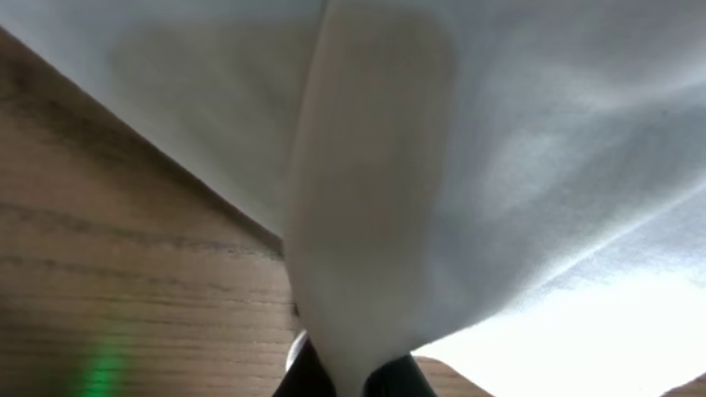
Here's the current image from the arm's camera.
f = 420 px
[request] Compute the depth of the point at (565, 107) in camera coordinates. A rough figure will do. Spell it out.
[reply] Eight centimetres.
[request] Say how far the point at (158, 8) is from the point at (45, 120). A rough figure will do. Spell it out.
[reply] Three centimetres.
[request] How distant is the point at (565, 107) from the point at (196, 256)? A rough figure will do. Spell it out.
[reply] Eight centimetres.
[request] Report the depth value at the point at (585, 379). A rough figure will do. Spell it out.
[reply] Thirteen centimetres.
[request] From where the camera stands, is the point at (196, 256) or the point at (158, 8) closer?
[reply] The point at (158, 8).
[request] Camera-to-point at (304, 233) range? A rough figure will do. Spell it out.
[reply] Nine centimetres.
